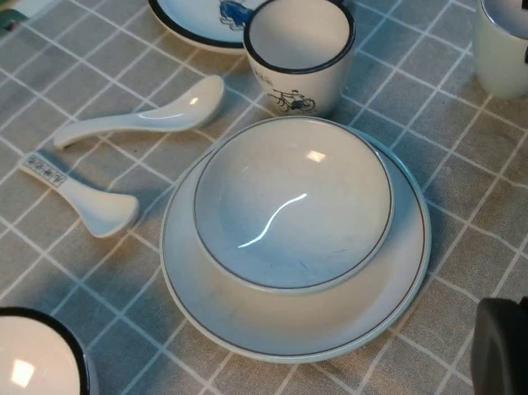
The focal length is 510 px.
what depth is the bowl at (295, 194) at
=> That's 36.7 cm.
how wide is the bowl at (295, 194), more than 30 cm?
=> no
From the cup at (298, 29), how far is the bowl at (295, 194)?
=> 11.8 cm or so.
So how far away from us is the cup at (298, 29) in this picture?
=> Estimated at 36.4 cm.
